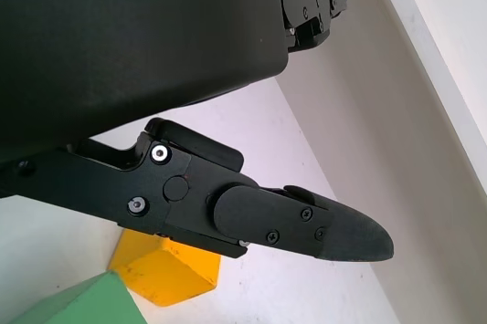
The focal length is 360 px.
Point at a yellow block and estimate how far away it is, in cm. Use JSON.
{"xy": [167, 271], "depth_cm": 20.0}
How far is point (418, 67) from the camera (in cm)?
53.7
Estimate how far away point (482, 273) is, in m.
0.601
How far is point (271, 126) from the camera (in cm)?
53.8
